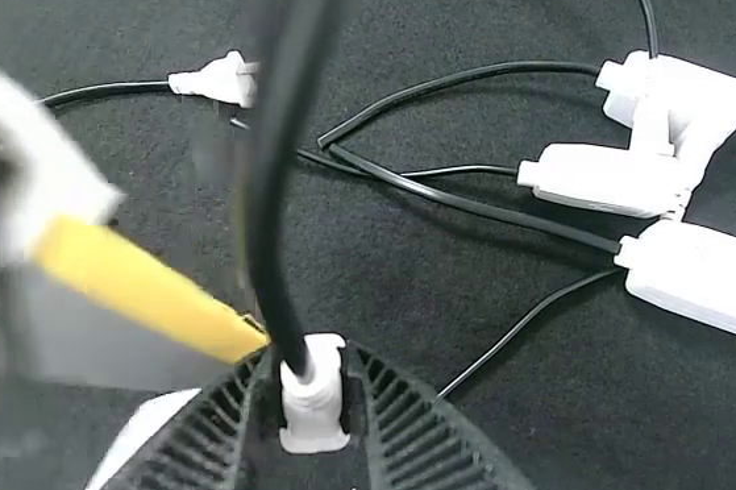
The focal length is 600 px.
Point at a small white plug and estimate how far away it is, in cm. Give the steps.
Location: (312, 403)
Endpoints: (309, 336), (315, 451)
Size in pixels = sqrt((315 - 309)^2 + (451 - 336)^2) = 115 px
Real size: about 2.7 cm
Distance = focal length * real size / size in pixels = 600 * 2.7 / 115 = 14.1 cm
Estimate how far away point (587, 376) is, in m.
0.223
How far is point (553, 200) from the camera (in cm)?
24.2
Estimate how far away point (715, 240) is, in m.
0.215
